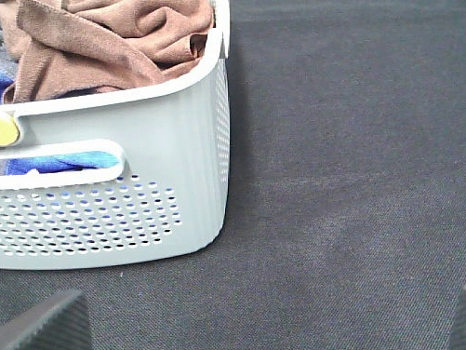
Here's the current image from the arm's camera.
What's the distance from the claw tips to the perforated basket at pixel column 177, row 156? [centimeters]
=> It's 22.1 cm.
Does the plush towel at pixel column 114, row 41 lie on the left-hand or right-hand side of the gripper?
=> I'm going with left.
